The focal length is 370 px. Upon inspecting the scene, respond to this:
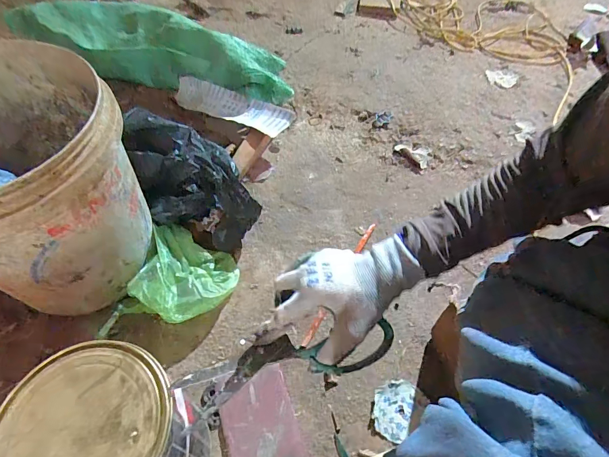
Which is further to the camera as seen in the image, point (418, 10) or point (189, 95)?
point (418, 10)

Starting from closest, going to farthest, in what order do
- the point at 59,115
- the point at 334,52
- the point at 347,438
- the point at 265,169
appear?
the point at 347,438
the point at 59,115
the point at 265,169
the point at 334,52

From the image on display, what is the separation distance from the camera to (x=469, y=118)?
3.348 ft

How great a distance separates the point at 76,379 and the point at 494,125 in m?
1.071

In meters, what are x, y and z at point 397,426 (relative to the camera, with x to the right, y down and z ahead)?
(0.139, 0.296, 0.554)

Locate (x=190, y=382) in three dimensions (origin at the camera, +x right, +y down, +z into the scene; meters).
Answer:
(-0.117, 0.159, 0.381)

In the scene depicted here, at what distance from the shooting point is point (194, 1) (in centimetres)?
134.7

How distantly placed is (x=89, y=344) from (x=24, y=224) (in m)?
0.156

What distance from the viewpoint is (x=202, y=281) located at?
631mm

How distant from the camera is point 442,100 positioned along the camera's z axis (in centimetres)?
108.4

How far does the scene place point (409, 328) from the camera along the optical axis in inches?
25.32

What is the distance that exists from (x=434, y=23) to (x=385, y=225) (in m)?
1.025

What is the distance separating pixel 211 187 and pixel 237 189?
0.047 meters

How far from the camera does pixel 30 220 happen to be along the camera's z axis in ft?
1.375

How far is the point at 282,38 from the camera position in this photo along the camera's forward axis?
4.193ft

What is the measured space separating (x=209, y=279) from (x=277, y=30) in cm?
102.6

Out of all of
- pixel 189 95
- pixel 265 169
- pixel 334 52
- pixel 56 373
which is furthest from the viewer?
pixel 334 52

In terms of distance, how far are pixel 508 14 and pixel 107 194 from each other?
1692 mm

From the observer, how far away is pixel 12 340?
608 mm

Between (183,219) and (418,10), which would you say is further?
(418,10)

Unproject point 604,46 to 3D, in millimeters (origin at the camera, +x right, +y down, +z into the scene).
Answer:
(1017, -619, 1257)

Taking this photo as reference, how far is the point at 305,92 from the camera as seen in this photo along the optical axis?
1.060 meters

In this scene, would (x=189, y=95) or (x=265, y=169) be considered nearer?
(x=265, y=169)
